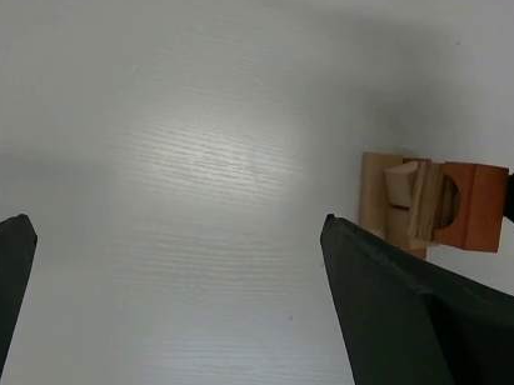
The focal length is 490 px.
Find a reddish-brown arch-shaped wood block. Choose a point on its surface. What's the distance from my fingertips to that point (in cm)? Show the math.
Where the fingertips would meet: pixel (175, 226), depth ≈ 14.9 cm
Reddish-brown arch-shaped wood block: pixel (474, 230), depth ≈ 33.0 cm
Forward = object depth - fingertip depth = 33.0 - 14.9 = 18.1 cm
Right of the fingertips ≈ 19.5 cm
Down from the fingertips ≈ 2.6 cm
Total distance = √(forward² + right² + down²) = √(18.1² + 19.5² + 2.6²) = 26.7 cm
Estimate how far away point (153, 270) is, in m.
0.378
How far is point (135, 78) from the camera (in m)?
0.368
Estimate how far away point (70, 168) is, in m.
0.358
